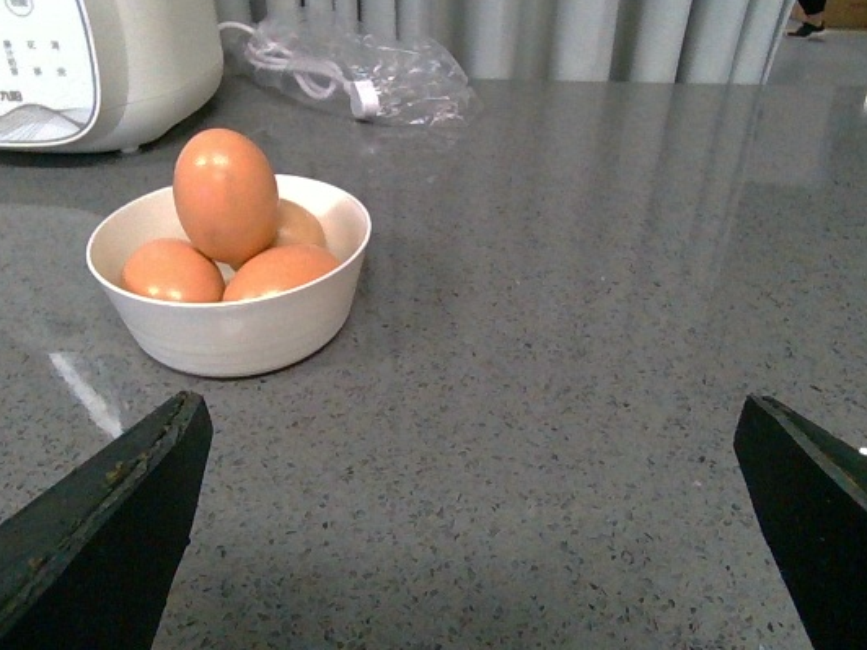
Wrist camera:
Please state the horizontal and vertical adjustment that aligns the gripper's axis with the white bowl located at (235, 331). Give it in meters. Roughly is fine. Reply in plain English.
The alignment correction needed for the white bowl located at (235, 331) in the end effector's frame is 0.07 meters to the left and 0.07 meters down.
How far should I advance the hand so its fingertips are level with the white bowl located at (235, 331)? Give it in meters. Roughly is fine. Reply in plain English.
For the fingertips to be even with the white bowl located at (235, 331), the arm must advance 0.12 meters.
